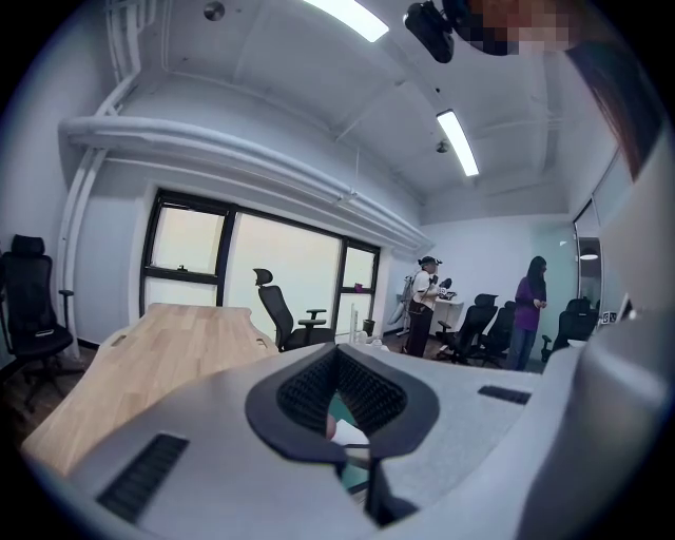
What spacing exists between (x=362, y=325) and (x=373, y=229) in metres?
1.822

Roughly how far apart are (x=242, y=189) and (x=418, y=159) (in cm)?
281.4

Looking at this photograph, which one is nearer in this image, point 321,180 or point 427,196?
point 321,180

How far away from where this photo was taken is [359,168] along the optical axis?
2233 mm

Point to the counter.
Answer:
[157,336]

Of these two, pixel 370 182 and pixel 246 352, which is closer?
pixel 246 352

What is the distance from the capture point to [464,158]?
149.1 centimetres

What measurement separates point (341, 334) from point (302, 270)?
137.0 cm

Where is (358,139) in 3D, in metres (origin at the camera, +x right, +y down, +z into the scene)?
(0.333, -2.028, 2.113)

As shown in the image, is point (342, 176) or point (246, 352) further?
point (342, 176)

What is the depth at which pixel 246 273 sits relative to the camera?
1764 millimetres

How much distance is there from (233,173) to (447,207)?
3.801 meters

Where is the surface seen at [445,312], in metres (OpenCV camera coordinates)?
(2.040, 0.859, 2.589)

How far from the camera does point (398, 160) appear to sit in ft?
8.066

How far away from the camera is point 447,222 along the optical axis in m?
2.901

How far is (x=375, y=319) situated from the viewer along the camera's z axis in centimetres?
297.4

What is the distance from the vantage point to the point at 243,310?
113.8cm

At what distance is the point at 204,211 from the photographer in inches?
54.39
